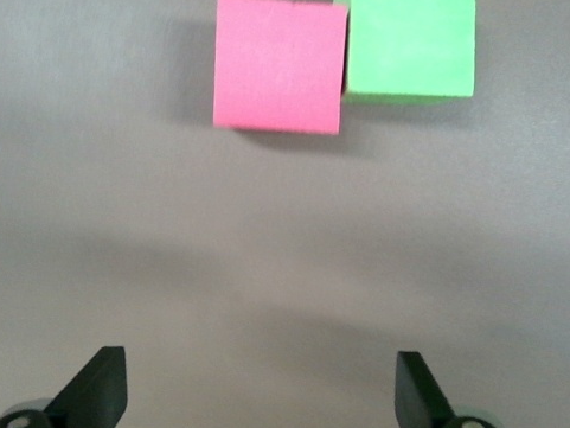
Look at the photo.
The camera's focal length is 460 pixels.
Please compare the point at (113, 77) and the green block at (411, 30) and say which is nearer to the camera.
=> green block at (411, 30)
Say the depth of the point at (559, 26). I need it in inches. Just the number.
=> 10.7
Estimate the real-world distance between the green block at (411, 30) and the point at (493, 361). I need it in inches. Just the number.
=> 8.7
